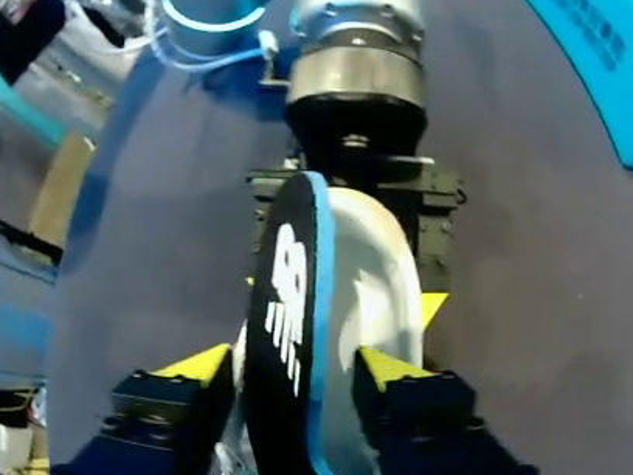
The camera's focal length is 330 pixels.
the spot at <514, 382> distance from viewpoint: 7.3 inches
farther item, the spot at <217, 10> vs the spot at <396, 263>: the spot at <217, 10>
camera-to-spot at <174, 256> distance: 11.1 inches
distance between the spot at <217, 10> and the spot at <312, 421>: 11.2 inches
Euclidean the spot at <141, 244>–the spot at <174, 256>: 1.9 inches
nearest pick (the spot at <312, 421>, the spot at <141, 244>): the spot at <312, 421>
the spot at <276, 25> depth value: 14.9 inches
the spot at <514, 382> to the spot at <396, 263> dist: 6.1 inches
